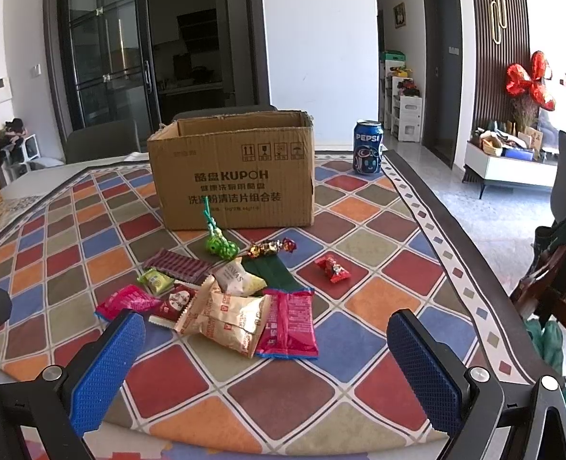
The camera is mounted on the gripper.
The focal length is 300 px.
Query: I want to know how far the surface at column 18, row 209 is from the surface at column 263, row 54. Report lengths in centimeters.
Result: 131.4
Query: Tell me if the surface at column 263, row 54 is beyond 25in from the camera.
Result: yes
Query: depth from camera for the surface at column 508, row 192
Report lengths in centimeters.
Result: 215.0
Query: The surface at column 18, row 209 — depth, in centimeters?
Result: 57.8
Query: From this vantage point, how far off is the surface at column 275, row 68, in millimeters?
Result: 1375
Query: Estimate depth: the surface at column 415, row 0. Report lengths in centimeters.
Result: 256.9
